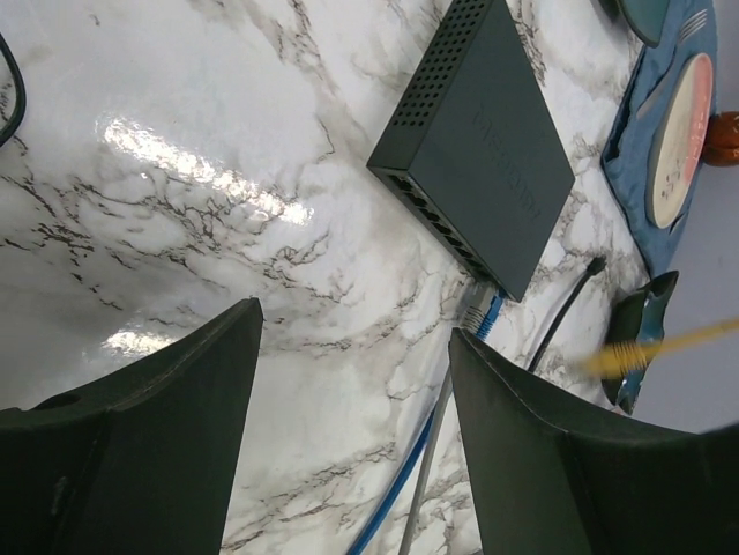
Range to the spot at column 321, row 229? Report lengths in meters.
Answer: 0.198
I want to know how far the spot at column 487, row 130 is from the camera. Report lengths in meters.
Answer: 0.226
Using depth, how far is the spot at column 321, row 229 from the spot at column 323, row 305? Report lengths in meters.
Answer: 0.036
